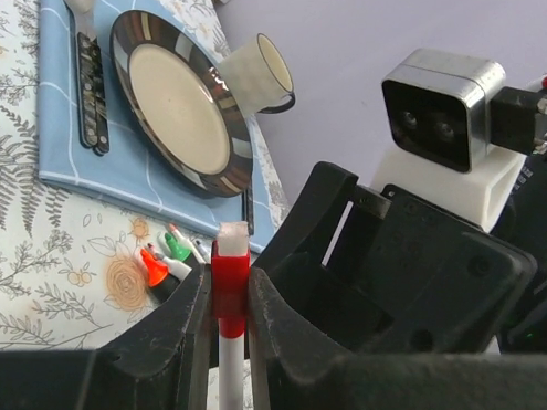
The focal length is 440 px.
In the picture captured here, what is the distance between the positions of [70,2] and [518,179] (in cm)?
39.0

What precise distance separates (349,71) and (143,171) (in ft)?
1.39

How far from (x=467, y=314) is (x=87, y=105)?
1.052ft

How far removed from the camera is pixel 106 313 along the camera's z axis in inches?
11.61

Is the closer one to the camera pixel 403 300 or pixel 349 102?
pixel 403 300

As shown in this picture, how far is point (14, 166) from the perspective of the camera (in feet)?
0.91

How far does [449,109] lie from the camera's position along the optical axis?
167mm

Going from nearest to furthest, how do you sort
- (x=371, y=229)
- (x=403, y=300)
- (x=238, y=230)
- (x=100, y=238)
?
(x=238, y=230), (x=403, y=300), (x=371, y=229), (x=100, y=238)

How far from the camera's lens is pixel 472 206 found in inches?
7.15

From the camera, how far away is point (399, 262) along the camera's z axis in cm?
18.7

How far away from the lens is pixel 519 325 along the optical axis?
24.9cm

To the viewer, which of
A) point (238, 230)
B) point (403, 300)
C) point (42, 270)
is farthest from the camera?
point (42, 270)

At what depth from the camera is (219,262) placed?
0.432 ft

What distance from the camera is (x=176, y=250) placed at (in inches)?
14.72

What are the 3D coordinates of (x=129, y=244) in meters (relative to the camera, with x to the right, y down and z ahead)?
(-0.117, 0.032, 0.343)

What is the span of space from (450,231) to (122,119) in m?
0.31

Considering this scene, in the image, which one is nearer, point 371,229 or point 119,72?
point 371,229

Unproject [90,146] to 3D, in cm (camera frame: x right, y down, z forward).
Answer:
(-14.9, -4.8, 34.1)

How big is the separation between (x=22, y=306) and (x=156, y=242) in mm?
140

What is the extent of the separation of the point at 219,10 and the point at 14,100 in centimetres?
58.3

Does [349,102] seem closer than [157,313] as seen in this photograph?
No

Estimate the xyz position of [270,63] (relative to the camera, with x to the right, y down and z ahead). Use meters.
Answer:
(-0.005, -0.189, 0.591)

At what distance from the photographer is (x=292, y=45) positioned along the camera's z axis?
736 millimetres
